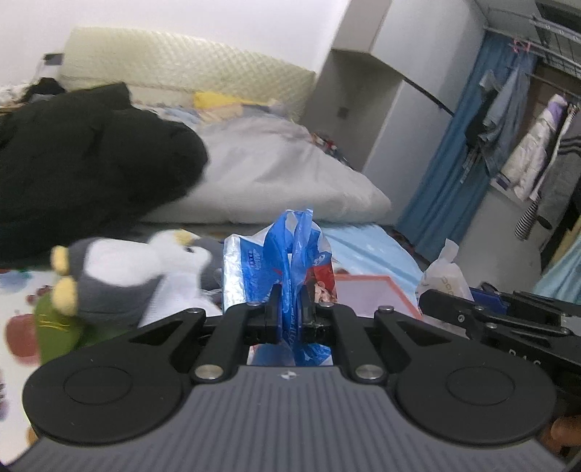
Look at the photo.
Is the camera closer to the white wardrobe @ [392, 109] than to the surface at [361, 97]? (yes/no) yes
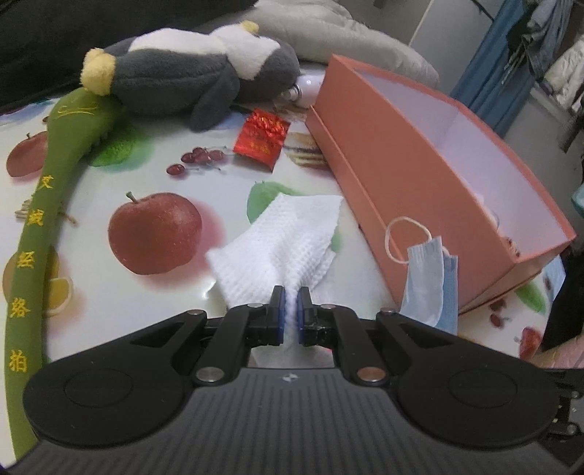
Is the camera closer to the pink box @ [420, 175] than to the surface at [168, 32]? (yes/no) yes
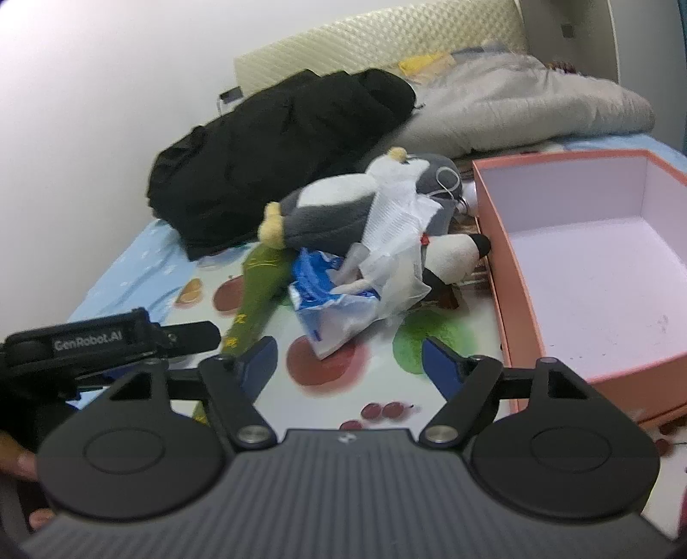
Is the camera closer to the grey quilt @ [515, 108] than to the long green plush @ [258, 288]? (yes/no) no
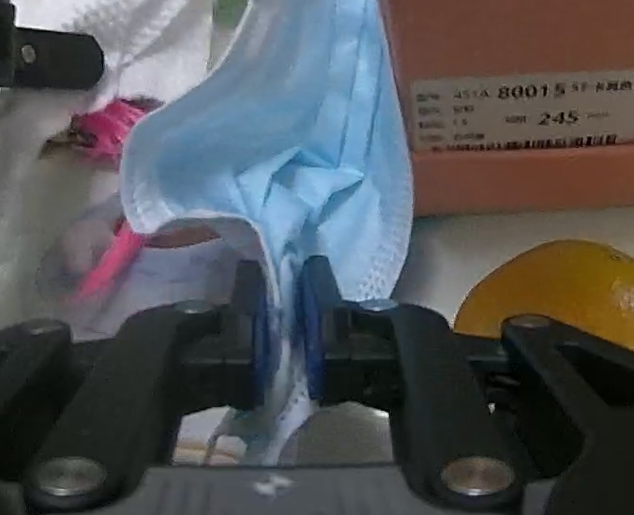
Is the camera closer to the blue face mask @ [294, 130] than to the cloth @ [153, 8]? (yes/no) yes
